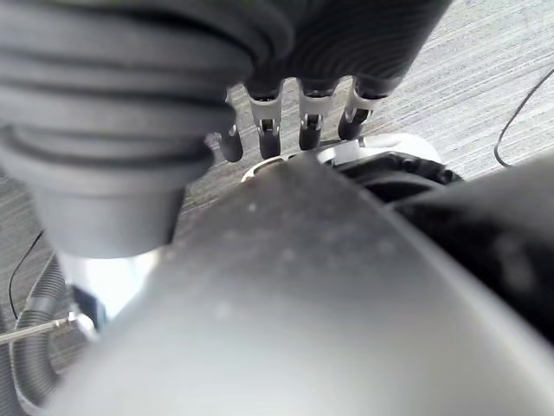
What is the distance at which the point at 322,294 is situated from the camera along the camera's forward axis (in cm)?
4.3

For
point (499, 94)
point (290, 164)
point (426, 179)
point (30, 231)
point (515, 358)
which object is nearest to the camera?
point (515, 358)

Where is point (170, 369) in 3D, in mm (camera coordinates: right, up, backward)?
(-15, -23, -39)

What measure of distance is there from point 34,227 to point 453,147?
1132 millimetres

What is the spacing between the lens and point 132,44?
0.032 m

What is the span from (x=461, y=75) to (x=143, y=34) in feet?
2.556

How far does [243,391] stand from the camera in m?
0.034

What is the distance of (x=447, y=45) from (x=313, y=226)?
29.94 inches

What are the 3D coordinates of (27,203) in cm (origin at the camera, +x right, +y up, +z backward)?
(-68.3, 4.2, -72.9)

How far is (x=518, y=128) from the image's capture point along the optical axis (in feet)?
1.977

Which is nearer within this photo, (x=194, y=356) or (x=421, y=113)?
(x=194, y=356)

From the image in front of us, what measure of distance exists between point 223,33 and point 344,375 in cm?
5.2

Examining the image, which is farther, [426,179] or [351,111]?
[351,111]

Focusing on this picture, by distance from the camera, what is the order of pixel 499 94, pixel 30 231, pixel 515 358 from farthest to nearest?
pixel 30 231 → pixel 499 94 → pixel 515 358

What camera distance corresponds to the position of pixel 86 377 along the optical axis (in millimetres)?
40

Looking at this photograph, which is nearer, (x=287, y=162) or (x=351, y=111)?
(x=287, y=162)

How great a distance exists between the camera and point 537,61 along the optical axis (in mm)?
572

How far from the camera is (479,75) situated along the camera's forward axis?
58.7cm

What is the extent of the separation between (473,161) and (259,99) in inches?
28.30

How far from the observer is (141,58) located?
1.31 inches

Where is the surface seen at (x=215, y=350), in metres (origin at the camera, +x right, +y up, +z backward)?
(-0.008, -0.020, -0.040)

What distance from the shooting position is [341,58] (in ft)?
0.220

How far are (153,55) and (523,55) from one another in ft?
2.850
